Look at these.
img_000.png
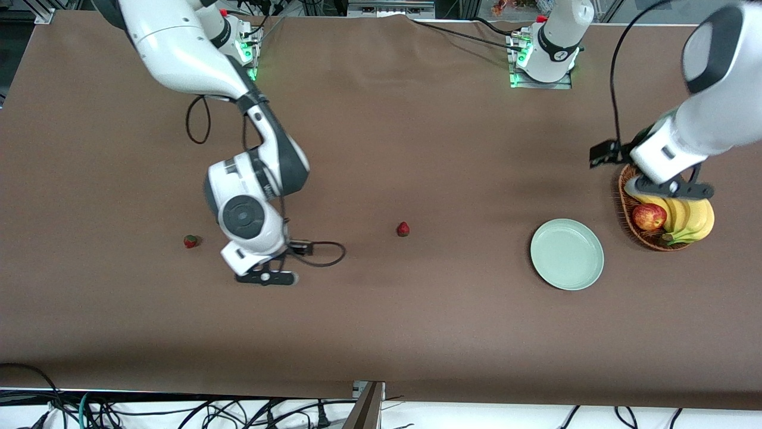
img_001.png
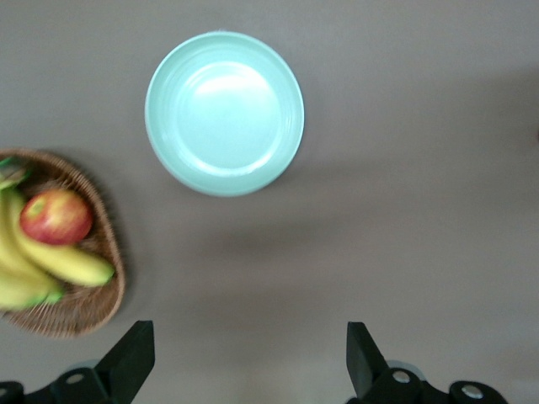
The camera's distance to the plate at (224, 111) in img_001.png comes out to 422 millimeters.
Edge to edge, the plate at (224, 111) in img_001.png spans 199 millimeters.
